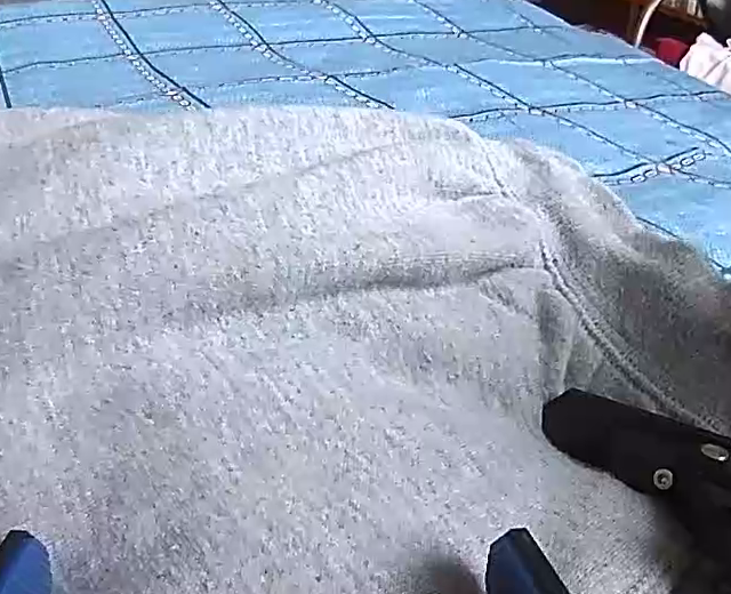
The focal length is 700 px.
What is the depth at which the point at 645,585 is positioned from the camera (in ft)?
0.45

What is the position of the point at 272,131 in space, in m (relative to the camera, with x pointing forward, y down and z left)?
(0.215, -0.052, 0.028)

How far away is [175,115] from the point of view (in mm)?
212

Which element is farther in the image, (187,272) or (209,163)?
(209,163)

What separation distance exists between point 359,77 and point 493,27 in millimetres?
334

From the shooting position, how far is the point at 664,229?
33.6cm

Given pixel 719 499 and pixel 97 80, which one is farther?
pixel 97 80

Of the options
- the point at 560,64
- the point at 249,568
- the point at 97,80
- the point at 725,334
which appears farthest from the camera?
the point at 560,64

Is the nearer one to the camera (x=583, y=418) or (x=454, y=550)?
(x=454, y=550)

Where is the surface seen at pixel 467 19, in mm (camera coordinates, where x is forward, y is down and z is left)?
(840, -350, -136)

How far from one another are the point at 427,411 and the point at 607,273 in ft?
0.27

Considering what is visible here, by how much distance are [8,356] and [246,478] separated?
59 mm

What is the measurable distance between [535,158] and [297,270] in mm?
116

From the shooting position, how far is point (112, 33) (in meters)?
0.63

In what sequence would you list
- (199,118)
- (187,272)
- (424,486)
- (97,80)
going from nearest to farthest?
1. (424,486)
2. (187,272)
3. (199,118)
4. (97,80)

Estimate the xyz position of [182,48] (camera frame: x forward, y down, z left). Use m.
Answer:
(0.620, -0.237, 0.166)

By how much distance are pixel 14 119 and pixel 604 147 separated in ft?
1.32

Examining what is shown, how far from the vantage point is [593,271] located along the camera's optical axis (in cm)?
20.5

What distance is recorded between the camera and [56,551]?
108mm

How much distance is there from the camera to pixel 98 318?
147mm

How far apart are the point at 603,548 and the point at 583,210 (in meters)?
0.12

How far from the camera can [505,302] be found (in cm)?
19.3

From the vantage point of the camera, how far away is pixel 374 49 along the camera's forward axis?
67.5 centimetres
